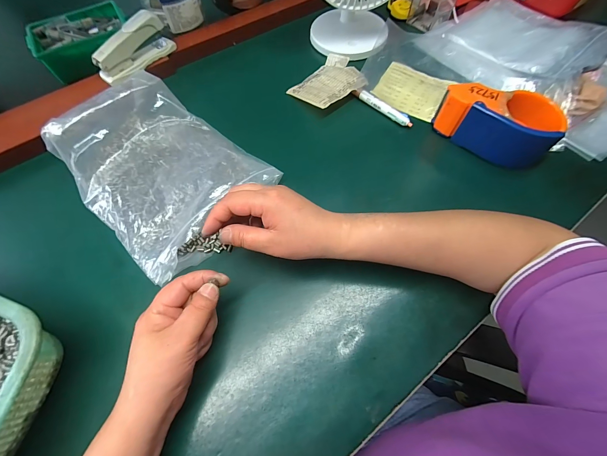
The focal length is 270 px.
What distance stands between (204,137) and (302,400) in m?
0.34

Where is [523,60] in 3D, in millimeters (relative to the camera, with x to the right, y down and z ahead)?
(321, -243, 397)

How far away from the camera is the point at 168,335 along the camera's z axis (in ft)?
0.72

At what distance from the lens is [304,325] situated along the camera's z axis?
0.28 m

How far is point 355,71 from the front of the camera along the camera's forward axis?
1.426 feet

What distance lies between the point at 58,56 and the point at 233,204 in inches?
17.25

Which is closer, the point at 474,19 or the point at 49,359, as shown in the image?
the point at 49,359

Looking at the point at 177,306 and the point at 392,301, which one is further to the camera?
the point at 392,301

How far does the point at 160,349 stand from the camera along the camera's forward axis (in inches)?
8.27

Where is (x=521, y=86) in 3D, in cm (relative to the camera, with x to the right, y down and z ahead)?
(31.7, -20.6, 39.7)

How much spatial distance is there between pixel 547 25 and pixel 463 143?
0.903 feet

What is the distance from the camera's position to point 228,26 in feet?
1.67

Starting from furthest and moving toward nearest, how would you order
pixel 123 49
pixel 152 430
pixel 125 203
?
1. pixel 123 49
2. pixel 125 203
3. pixel 152 430

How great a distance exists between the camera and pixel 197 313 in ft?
0.76

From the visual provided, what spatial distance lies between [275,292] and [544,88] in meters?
0.47

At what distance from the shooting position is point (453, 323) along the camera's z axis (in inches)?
10.88

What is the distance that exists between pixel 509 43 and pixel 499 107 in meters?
0.19

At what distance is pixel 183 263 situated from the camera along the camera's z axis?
304 millimetres

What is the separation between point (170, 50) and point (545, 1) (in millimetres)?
729

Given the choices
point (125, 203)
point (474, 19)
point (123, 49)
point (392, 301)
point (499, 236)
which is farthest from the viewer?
point (474, 19)

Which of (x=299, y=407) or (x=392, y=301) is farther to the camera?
(x=392, y=301)

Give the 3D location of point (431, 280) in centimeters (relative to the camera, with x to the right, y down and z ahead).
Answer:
(13.9, 5.6, 29.6)

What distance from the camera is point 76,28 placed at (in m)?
0.45
